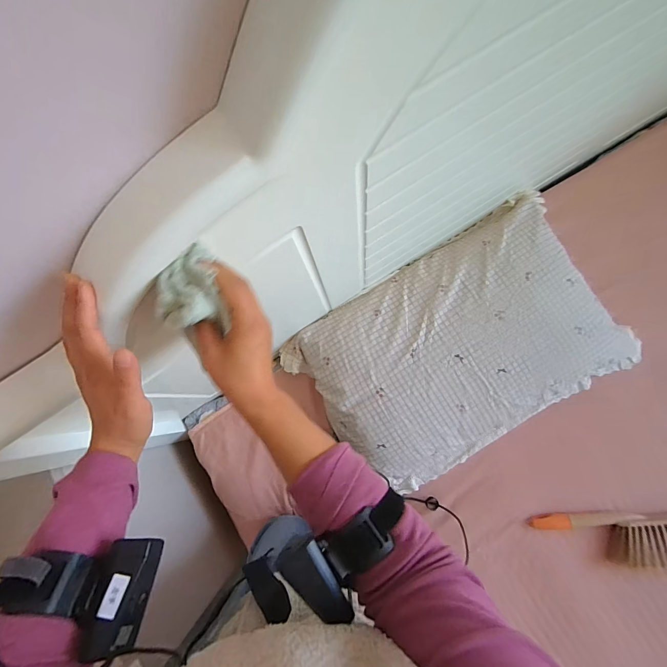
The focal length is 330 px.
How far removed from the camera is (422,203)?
1.796 feet

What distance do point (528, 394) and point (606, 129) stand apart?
65.5 cm

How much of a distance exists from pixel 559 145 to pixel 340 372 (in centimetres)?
66.2

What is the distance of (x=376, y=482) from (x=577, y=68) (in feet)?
1.963

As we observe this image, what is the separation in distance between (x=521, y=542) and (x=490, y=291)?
578 millimetres

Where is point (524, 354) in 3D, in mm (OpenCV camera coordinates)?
(417, 46, 710)

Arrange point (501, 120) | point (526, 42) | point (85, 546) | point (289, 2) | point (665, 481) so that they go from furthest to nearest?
point (665, 481)
point (501, 120)
point (526, 42)
point (85, 546)
point (289, 2)

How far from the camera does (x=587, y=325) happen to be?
2.322 feet

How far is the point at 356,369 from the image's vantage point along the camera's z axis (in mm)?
714

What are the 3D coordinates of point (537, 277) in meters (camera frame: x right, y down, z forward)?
(0.452, -0.123, 0.722)

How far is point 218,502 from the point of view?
817mm

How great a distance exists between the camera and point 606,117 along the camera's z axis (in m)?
0.695

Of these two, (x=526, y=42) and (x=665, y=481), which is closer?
(x=526, y=42)

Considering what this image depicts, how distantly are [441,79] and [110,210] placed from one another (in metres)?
0.321

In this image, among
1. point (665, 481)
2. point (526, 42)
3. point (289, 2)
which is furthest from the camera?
point (665, 481)

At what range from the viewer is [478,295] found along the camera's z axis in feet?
2.377

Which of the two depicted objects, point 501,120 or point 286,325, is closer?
point 501,120

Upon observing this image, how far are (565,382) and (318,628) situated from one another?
0.748m

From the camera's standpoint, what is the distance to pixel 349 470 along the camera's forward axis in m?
0.281

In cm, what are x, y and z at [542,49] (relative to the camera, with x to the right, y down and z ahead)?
(22.9, -31.1, 35.8)

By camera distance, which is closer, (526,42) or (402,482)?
(526,42)

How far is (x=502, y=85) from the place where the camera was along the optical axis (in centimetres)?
37.8

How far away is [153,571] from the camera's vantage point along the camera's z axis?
0.252 m
